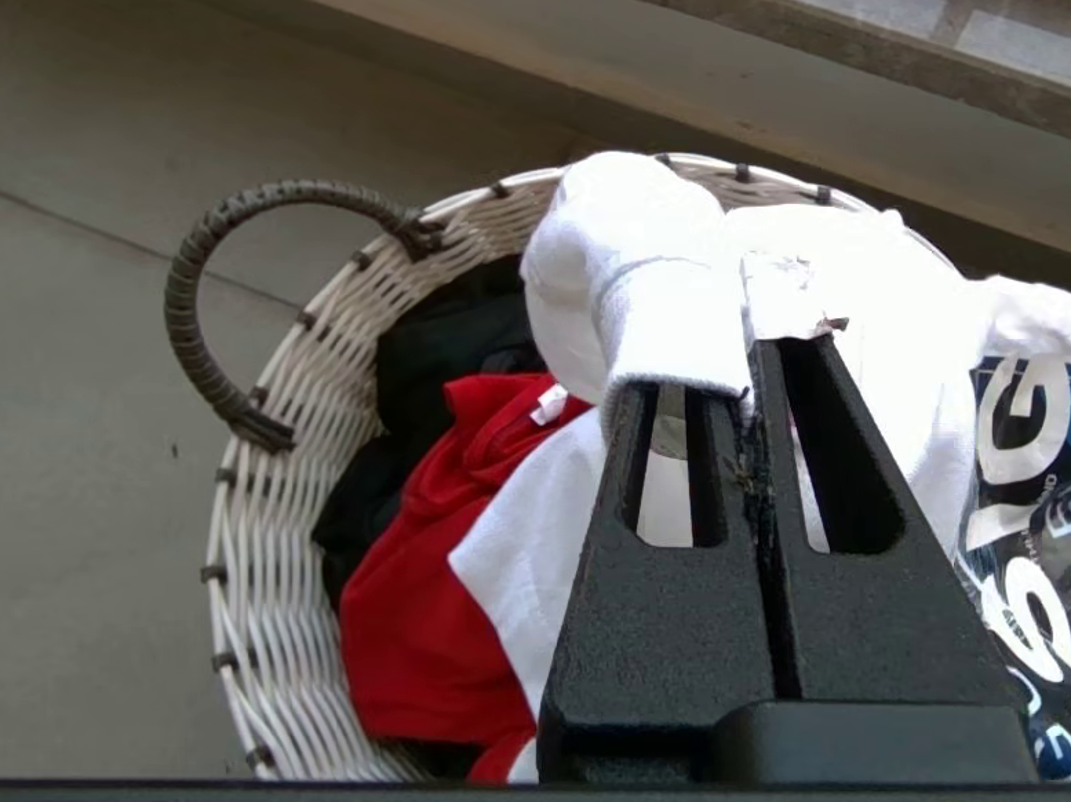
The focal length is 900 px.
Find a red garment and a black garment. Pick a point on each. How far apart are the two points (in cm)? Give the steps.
Red garment: pixel (427, 666), depth ≈ 39.5 cm
Black garment: pixel (458, 338), depth ≈ 44.2 cm
Difference in the image plane ≈ 14.4 cm
Depth difference = 44.2 - 39.5 = 4.7 cm
Straight-line distance = sqrt(difference in the image plane^2 + depth difference^2) = sqrt(14.4^2 + 4.7^2) = 15.1 cm
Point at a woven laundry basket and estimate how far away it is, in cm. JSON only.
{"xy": [298, 420], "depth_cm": 43.0}
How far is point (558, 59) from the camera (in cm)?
71.9
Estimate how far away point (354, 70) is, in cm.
83.4
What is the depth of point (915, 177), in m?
0.678
